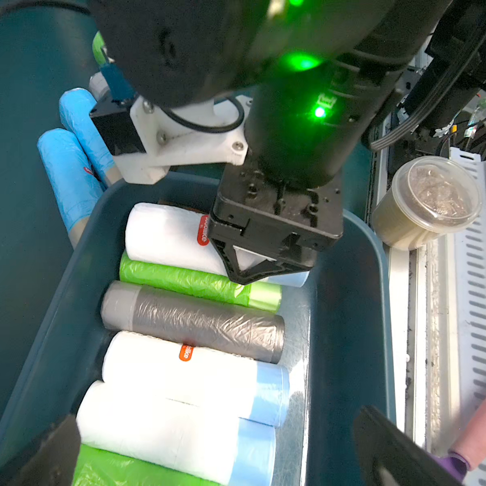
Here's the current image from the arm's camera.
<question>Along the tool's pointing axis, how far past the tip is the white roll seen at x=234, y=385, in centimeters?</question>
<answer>8.2</answer>
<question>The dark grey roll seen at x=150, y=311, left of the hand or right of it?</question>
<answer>left</answer>
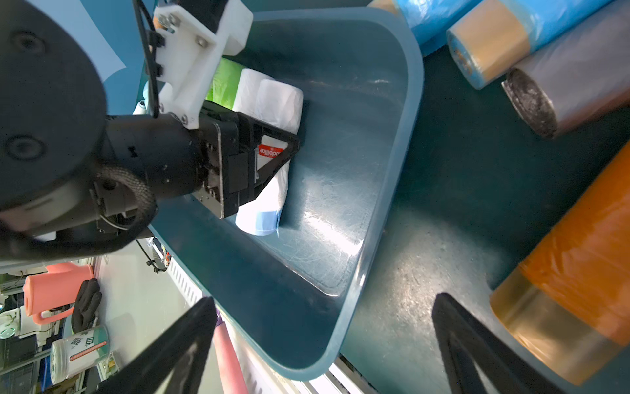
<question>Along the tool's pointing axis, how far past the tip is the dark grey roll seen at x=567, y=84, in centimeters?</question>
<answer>6.1</answer>
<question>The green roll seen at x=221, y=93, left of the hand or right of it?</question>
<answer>left</answer>
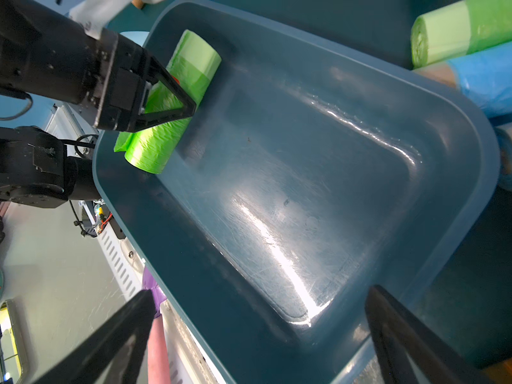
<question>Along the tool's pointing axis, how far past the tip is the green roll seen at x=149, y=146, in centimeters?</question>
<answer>16.1</answer>
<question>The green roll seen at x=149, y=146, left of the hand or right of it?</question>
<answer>left</answer>
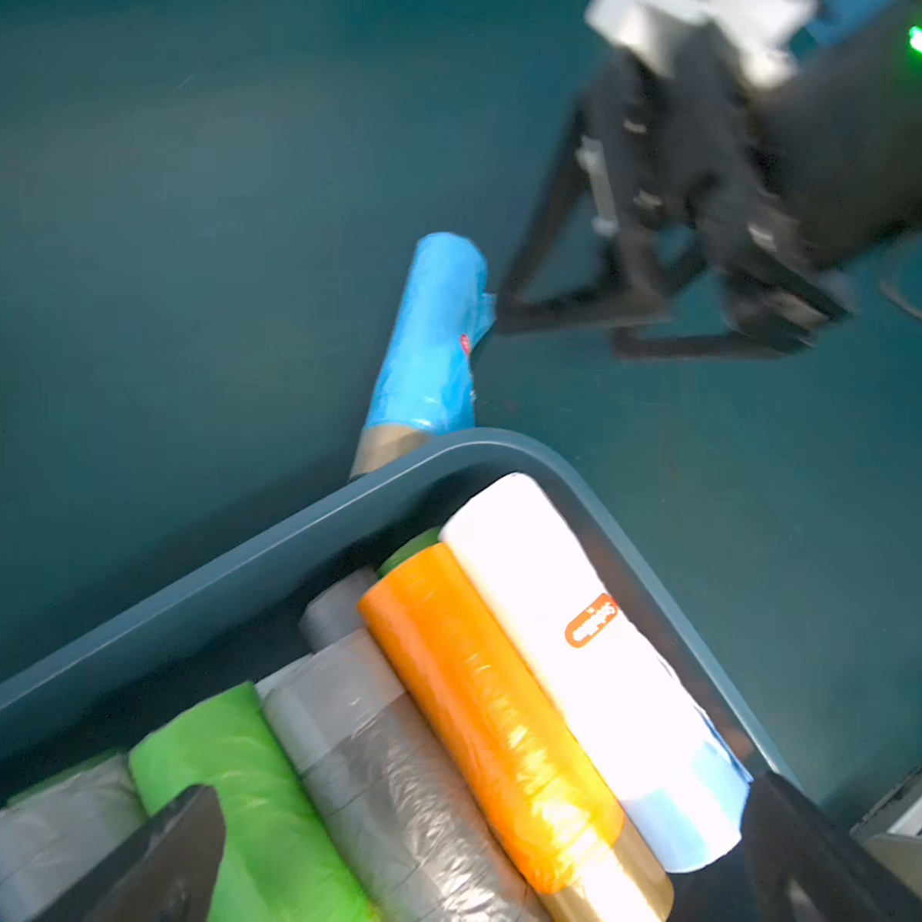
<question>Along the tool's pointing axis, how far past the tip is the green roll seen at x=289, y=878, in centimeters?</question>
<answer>2.9</answer>
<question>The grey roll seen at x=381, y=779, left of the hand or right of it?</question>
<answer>left</answer>
